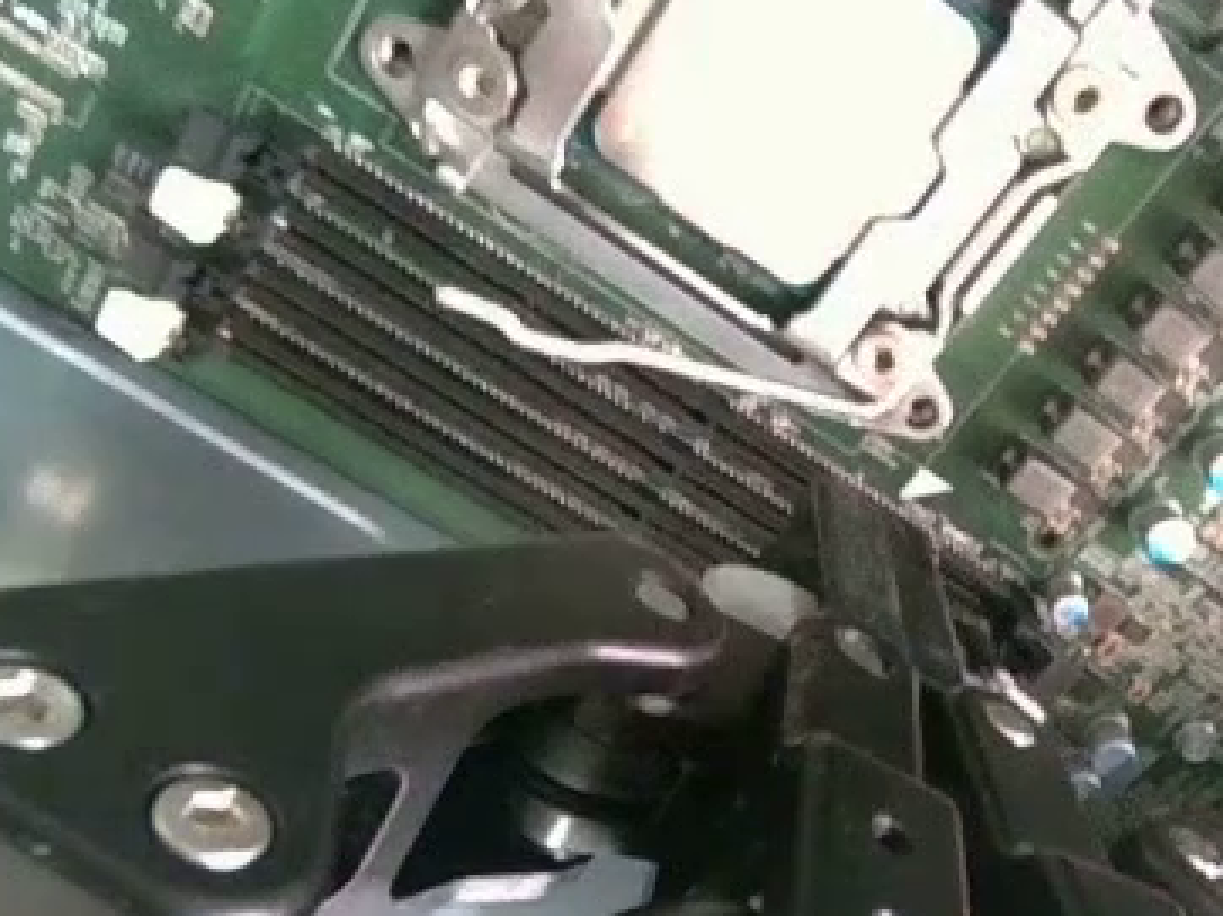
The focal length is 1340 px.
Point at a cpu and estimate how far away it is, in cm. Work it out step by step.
Location: (782, 65)
Opposite edges: (665, 2), (930, 178)
Apparent span = √((930 - 665)² + (178 - 2)²) = 318 px
Actual span ≈ 4.4 cm
Depth = focal length · actual span / apparent span = 1340 · 4.4 / 318 = 18.5 cm
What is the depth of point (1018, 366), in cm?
21.4
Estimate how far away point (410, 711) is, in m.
0.09
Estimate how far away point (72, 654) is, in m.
0.07
